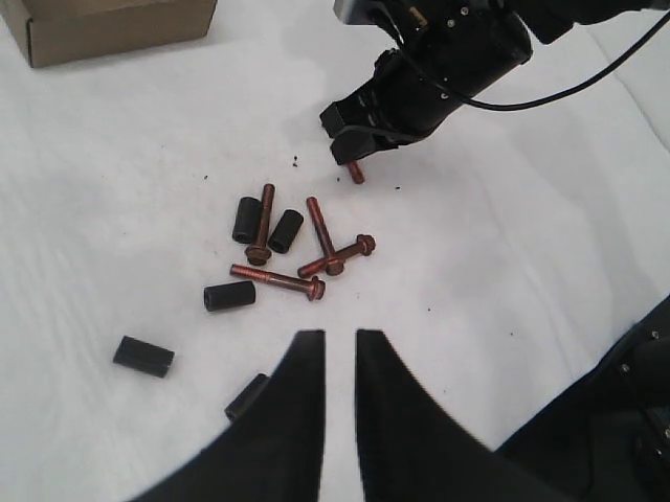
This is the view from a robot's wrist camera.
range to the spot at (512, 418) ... 43.5cm.
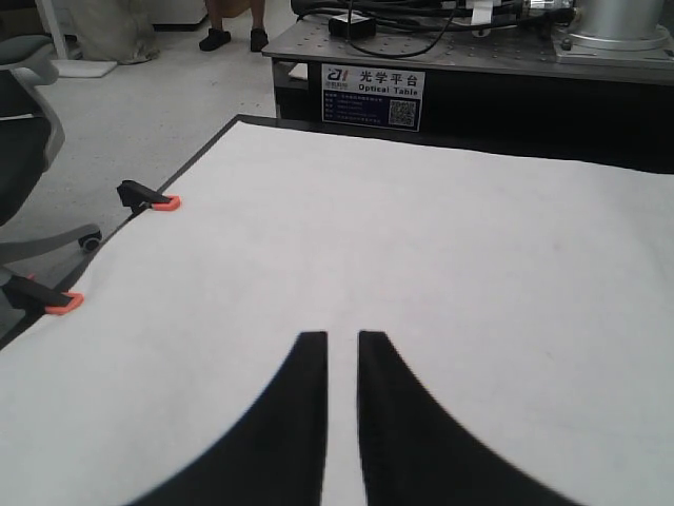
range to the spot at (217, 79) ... 240.8cm.
